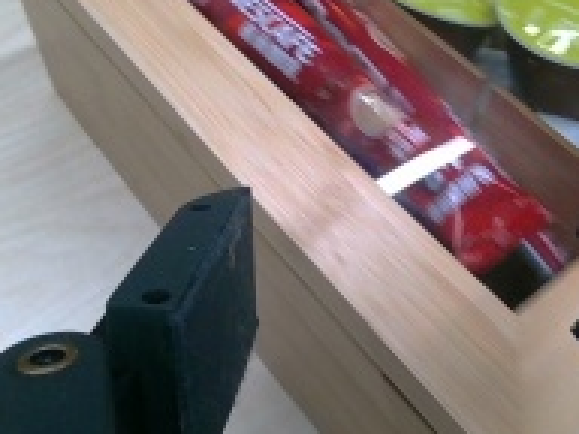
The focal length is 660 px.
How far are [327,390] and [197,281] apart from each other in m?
0.099

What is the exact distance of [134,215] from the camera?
0.244 m

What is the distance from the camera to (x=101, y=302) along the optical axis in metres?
0.223

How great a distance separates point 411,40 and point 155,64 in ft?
0.249

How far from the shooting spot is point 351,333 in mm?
133

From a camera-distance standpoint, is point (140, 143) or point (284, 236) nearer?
point (284, 236)

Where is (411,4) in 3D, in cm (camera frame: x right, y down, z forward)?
(3.8, -6.5, 19.7)

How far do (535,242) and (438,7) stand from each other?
8.0cm

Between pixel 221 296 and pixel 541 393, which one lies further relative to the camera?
pixel 541 393

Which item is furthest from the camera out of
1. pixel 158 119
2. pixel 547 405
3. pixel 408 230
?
pixel 158 119

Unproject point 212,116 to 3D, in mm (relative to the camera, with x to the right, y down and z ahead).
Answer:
(-17, -23, 155)

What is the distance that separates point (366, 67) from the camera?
0.183 m

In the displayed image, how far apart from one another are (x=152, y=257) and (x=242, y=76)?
0.088 meters

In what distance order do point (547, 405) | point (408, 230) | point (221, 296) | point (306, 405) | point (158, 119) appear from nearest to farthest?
point (221, 296)
point (547, 405)
point (408, 230)
point (158, 119)
point (306, 405)

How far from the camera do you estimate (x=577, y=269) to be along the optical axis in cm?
12.7

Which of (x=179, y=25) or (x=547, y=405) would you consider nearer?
(x=547, y=405)

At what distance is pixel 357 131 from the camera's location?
0.164 metres

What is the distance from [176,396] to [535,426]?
0.223 feet

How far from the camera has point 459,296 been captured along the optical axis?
125mm

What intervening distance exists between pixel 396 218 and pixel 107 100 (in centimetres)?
11.6

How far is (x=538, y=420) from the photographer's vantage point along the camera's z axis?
4.35 inches

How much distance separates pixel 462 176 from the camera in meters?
0.154

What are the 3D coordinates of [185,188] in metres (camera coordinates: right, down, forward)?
(-0.028, -0.008, 0.185)
